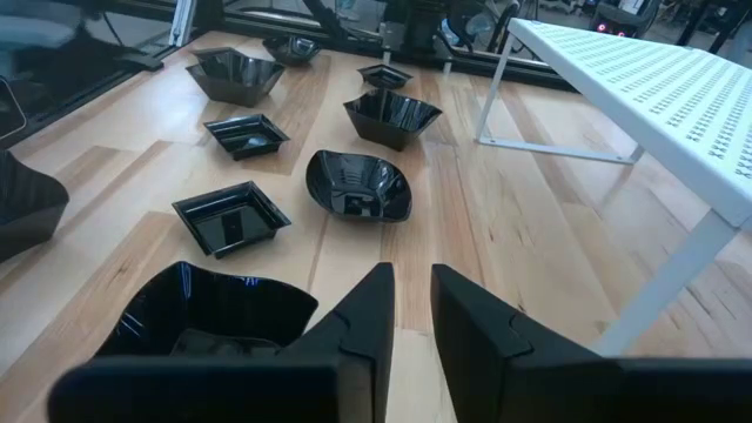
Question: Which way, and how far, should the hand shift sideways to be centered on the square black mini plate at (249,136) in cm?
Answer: Left 13.7 cm

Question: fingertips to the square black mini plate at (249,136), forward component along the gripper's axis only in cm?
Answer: 28.6 cm

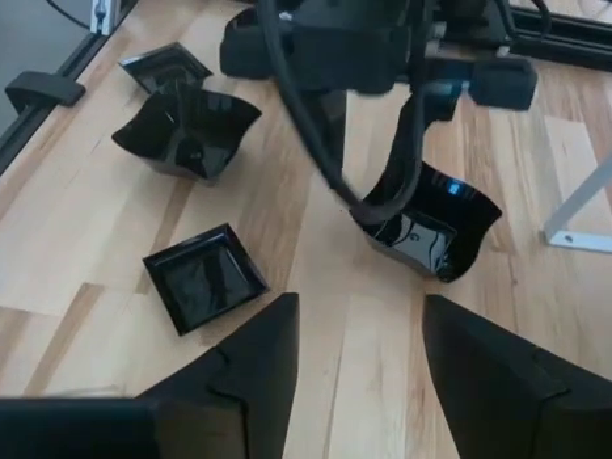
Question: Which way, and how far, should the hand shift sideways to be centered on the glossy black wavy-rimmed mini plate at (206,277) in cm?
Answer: Left 8.9 cm

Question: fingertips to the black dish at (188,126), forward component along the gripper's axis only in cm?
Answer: 25.4 cm

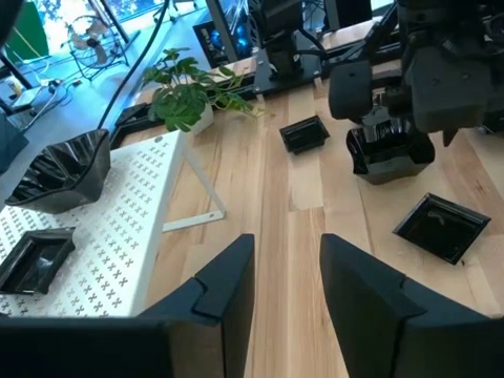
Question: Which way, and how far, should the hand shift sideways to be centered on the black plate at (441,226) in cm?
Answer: Right 16.8 cm

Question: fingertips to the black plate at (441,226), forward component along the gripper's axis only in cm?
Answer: 20.3 cm

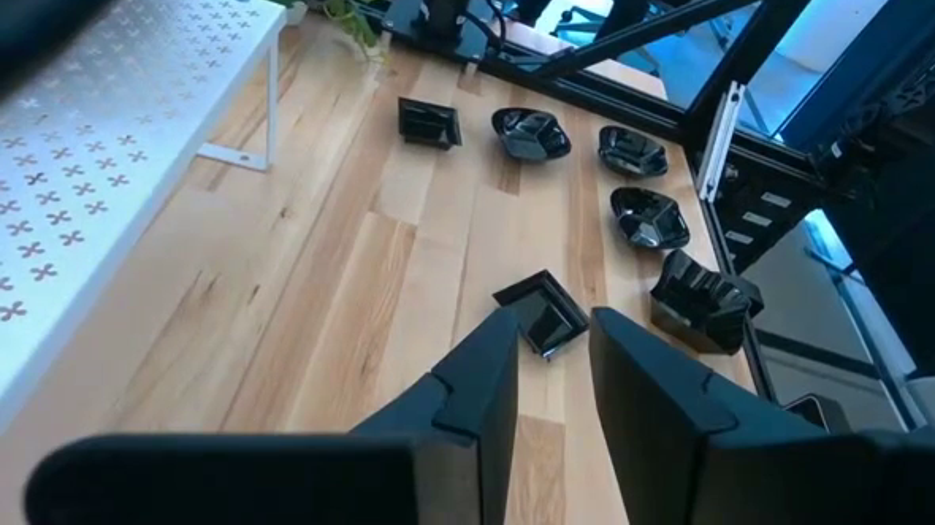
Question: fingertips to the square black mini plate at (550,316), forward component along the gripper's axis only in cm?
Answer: 27.2 cm

